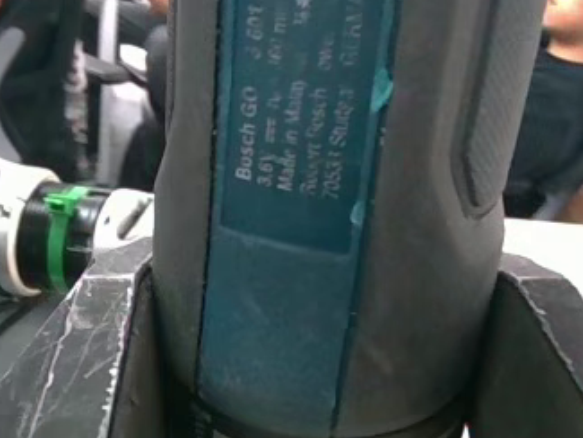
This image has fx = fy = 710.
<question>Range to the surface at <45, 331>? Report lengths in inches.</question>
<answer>2.7 in.</answer>
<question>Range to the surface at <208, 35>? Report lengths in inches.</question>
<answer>2.4 in.</answer>
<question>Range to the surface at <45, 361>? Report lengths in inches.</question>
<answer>2.5 in.</answer>
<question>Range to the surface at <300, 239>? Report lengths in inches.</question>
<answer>2.5 in.</answer>
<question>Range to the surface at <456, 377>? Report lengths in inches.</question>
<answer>3.1 in.</answer>
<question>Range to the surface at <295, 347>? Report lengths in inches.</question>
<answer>2.7 in.</answer>
